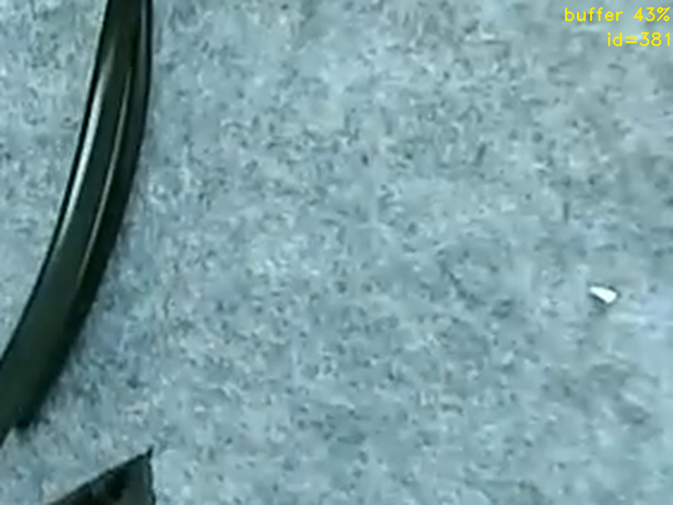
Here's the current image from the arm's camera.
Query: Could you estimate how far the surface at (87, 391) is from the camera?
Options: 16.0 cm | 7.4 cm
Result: 16.0 cm
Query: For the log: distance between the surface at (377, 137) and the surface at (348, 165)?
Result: 0.6 cm
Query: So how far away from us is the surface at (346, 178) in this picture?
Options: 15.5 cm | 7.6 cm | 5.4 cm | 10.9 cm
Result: 15.5 cm
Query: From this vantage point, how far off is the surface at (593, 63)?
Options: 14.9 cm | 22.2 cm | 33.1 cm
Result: 14.9 cm
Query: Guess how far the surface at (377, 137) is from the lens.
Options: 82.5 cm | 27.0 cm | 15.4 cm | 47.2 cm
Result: 15.4 cm
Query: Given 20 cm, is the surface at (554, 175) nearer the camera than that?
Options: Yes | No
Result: Yes
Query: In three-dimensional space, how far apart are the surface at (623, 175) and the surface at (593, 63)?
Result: 1.5 cm
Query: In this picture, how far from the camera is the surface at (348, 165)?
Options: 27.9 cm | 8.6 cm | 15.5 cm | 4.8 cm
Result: 15.5 cm
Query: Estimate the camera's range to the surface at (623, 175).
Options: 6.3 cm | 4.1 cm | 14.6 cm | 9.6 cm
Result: 14.6 cm
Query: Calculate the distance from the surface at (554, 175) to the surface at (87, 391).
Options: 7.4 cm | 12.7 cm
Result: 7.4 cm
